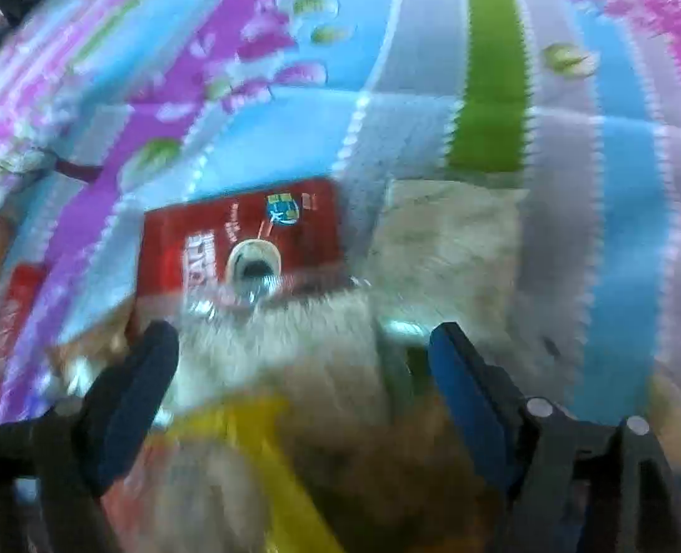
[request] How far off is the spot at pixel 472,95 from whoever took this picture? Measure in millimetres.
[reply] I'd estimate 204 mm.
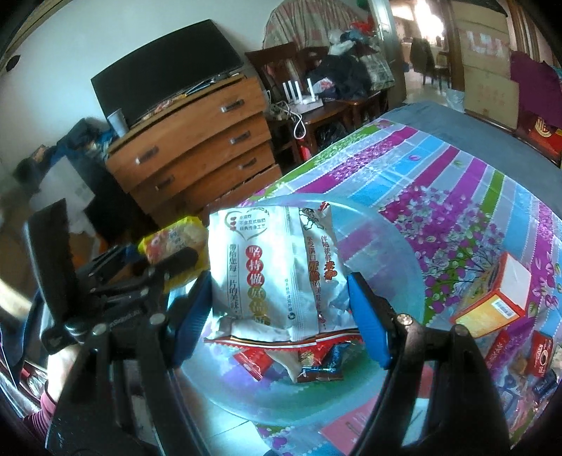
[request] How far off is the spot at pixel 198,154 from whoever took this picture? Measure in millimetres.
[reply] I'd estimate 960 mm.
